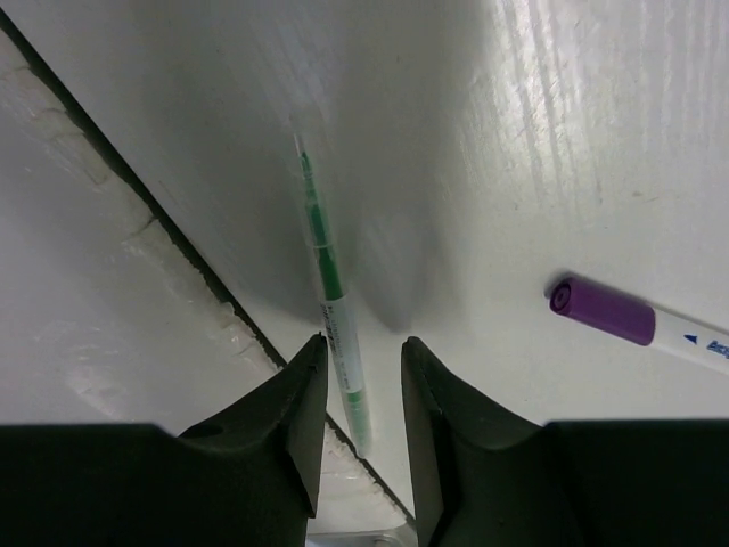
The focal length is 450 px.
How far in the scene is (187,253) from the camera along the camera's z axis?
141 millimetres

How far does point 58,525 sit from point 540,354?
151mm

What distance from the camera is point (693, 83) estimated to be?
0.314 feet

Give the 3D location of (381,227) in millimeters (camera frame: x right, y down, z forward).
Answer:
(2, -15, 127)

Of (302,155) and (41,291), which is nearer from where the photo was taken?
(302,155)

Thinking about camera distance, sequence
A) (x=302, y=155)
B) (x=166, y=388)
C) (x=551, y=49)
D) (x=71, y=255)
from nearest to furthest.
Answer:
1. (x=551, y=49)
2. (x=302, y=155)
3. (x=71, y=255)
4. (x=166, y=388)

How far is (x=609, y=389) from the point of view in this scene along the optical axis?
0.167 metres

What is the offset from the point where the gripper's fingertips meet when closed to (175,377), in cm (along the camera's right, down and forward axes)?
(-7.6, 1.8, 3.0)

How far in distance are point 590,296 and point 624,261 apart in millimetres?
14

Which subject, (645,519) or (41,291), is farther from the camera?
(41,291)

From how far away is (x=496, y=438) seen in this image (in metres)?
0.068

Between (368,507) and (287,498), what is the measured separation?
20.2 centimetres

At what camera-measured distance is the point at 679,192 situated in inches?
4.43

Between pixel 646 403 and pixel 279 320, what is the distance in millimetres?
143

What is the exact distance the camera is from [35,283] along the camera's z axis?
15.0 cm

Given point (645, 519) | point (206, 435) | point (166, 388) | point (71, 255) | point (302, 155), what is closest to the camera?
point (645, 519)

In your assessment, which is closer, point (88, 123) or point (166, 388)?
point (88, 123)

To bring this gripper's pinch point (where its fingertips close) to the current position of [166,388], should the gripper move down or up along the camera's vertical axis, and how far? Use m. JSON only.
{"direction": "down", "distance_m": 0.024}

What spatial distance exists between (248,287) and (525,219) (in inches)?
3.48

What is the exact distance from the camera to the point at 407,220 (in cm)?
12.5

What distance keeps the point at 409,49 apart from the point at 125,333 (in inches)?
5.42

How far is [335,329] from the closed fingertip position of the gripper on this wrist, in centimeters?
1.1

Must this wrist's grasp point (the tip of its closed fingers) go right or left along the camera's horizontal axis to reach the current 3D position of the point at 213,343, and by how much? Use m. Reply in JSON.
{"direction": "left", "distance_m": 0.055}

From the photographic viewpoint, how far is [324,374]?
118mm

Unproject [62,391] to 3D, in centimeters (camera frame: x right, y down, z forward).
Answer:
(-13.6, 4.9, 19.4)

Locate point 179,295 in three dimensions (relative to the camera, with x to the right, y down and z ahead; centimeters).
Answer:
(-6.4, 0.5, 14.7)

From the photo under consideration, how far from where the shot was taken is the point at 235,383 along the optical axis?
0.583ft
